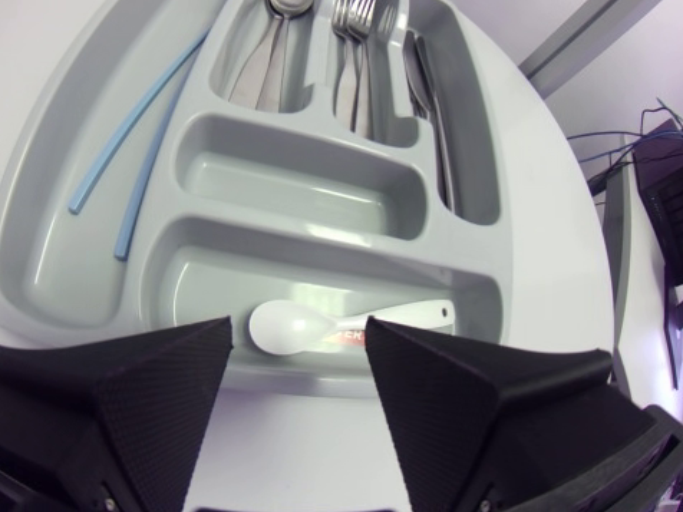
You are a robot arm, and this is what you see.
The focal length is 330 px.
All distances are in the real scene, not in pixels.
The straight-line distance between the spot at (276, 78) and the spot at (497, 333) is 8.7 in.
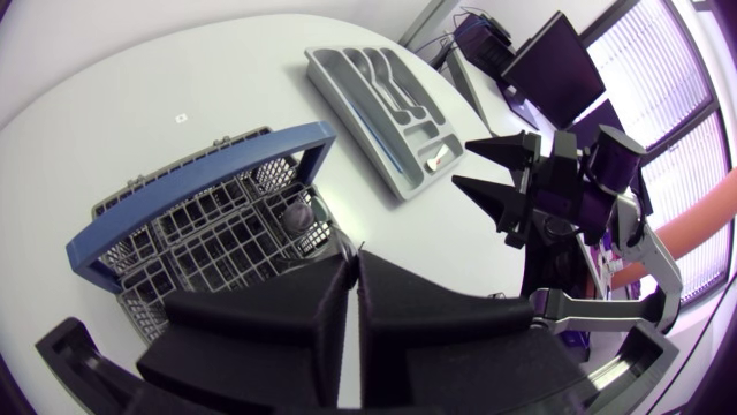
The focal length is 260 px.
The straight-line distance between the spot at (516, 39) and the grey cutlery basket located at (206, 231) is 85.7 in.
